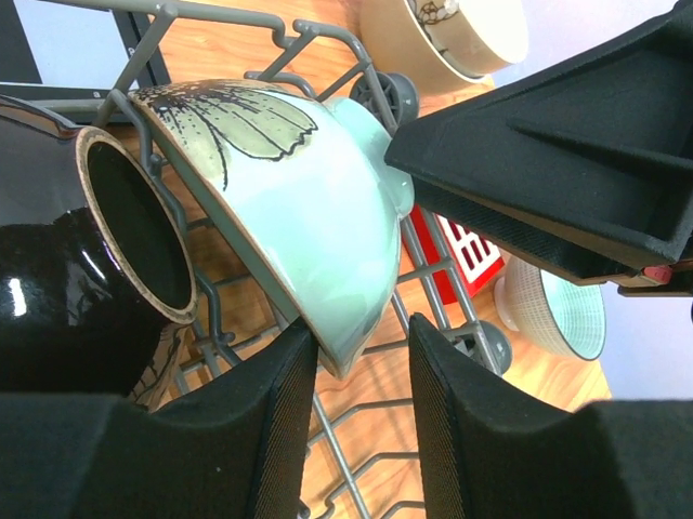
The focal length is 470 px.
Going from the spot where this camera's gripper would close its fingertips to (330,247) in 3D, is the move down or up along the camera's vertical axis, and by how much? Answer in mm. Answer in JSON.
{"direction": "up", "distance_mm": 23}

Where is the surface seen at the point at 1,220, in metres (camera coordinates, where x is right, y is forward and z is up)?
(-0.062, 0.086, 0.007)

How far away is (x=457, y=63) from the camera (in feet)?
1.026

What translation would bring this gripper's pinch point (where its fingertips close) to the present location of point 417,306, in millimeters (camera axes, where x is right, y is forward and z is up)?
(44, 170, -12)

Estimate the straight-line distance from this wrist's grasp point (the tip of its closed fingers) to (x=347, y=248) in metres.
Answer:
0.032

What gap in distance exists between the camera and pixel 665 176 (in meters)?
0.110

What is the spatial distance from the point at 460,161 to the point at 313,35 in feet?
0.282

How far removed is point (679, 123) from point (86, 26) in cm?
21.4

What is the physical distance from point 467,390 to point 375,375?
0.641 feet

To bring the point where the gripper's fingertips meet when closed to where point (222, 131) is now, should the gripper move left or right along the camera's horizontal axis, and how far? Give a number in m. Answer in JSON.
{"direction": "left", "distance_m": 0.036}

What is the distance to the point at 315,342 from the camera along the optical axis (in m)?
0.133

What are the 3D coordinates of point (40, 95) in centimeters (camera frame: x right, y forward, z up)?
(-11.1, 17.3, 6.0)

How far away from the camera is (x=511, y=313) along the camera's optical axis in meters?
0.355

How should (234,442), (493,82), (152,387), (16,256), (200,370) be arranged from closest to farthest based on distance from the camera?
(234,442)
(16,256)
(152,387)
(200,370)
(493,82)

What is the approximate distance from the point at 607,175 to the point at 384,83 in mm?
113

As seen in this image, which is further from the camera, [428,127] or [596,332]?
[596,332]

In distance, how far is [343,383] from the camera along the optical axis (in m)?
0.255

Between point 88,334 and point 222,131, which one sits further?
point 222,131

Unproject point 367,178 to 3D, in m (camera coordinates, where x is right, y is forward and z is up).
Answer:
(0.006, 0.133, 0.023)

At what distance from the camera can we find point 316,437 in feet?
0.758

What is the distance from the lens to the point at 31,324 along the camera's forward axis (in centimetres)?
8.6

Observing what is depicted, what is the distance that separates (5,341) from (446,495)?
8.3cm

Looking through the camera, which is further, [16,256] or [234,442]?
[16,256]

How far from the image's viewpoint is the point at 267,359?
4.00 inches

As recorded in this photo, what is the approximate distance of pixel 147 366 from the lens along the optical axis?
107 millimetres

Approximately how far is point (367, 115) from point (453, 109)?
0.099ft

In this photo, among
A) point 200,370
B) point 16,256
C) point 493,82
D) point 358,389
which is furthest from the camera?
point 493,82
